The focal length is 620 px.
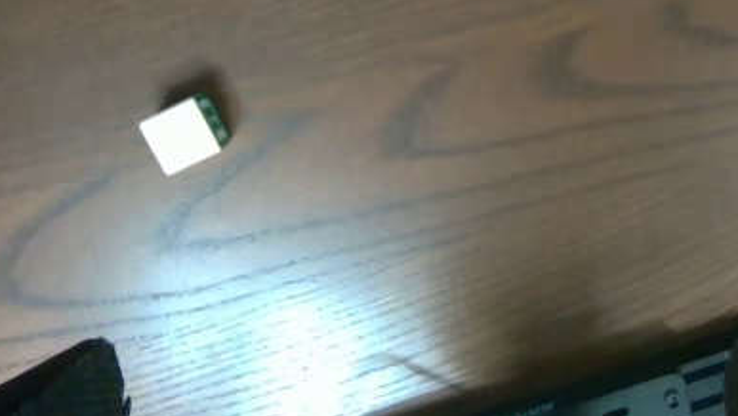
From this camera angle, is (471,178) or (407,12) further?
(471,178)

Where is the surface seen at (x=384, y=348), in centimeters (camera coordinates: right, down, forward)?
(1.0, 8.3, 37.7)

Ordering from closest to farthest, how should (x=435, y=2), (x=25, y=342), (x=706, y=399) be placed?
(x=435, y=2) < (x=706, y=399) < (x=25, y=342)

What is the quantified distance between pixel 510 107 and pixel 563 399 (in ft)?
0.571

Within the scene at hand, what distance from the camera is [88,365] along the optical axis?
0.305ft

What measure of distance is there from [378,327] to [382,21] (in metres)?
0.176

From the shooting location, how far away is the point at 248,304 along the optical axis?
369 mm

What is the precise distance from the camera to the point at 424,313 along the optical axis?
1.221ft

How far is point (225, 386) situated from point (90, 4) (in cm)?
22.6

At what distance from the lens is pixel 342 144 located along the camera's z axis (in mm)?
345

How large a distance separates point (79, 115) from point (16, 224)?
7.1 cm

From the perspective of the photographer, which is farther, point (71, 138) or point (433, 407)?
point (433, 407)

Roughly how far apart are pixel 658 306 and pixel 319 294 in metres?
0.207

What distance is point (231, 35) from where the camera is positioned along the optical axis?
1.079 ft

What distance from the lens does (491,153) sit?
34.8cm

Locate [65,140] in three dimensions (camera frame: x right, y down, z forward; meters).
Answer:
(-0.162, -0.037, 0.342)

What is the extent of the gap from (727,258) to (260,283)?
28.2cm

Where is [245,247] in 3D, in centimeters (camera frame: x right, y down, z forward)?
(-6.9, 2.1, 35.9)

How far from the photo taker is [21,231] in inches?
13.97

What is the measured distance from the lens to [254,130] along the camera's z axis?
0.342 metres

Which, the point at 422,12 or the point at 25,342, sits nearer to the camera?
the point at 422,12

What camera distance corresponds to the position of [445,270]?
0.365m

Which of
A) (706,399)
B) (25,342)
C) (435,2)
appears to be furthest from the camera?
(25,342)
